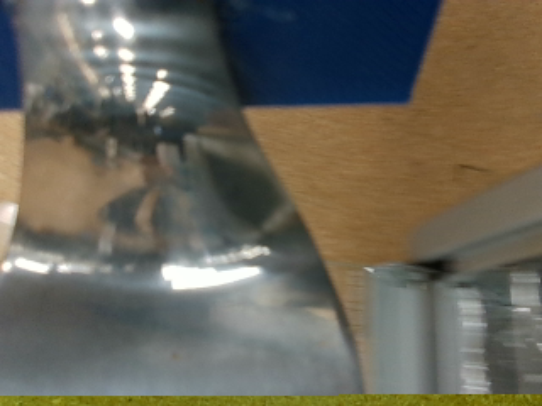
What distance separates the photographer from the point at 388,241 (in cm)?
30.2

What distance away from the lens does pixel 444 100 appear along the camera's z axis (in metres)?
0.344

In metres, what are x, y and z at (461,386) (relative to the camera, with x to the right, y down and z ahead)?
(0.070, 0.071, 0.199)

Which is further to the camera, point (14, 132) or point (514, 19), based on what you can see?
point (514, 19)

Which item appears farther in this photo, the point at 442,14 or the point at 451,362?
the point at 442,14

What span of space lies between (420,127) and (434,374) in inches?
6.77

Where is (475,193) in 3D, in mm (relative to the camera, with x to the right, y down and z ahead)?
(123, -4, 326)

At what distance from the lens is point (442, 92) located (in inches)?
13.63

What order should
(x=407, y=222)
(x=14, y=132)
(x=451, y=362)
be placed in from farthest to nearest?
(x=407, y=222) → (x=14, y=132) → (x=451, y=362)

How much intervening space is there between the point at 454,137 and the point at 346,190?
3.41 inches

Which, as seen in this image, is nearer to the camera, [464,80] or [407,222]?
[407,222]

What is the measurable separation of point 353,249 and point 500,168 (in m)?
0.119

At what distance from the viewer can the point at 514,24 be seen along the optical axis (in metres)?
0.381

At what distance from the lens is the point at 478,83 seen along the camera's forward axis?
0.355 metres

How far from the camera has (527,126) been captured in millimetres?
354

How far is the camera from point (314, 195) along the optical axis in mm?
300

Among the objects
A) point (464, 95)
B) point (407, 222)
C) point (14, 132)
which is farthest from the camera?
point (464, 95)

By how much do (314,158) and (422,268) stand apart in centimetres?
10.8

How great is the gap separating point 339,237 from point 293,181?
4.2 centimetres

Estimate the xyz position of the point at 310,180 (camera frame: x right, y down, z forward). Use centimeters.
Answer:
(1.9, -1.2, 30.3)

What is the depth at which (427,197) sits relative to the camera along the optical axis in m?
0.317

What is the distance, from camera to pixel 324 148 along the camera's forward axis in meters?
0.312

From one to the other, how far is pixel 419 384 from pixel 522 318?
5.1 centimetres
